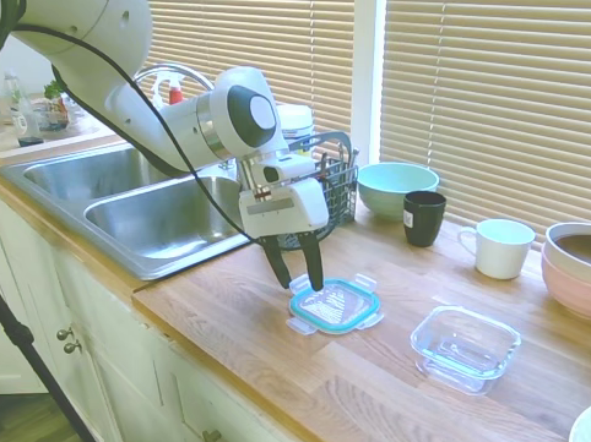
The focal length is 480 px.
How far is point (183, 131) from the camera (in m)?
0.629
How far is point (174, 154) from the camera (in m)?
0.648
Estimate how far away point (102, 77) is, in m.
0.461
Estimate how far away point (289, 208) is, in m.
0.714
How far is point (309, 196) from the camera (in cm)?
68.7
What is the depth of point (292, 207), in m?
0.708
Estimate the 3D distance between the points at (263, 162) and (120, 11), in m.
0.315
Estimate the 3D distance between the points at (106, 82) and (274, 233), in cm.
38.4
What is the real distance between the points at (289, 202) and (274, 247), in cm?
12.2
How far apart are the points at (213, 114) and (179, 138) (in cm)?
6.1
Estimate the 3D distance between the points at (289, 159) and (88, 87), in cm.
29.2
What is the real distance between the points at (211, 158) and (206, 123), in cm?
5.3
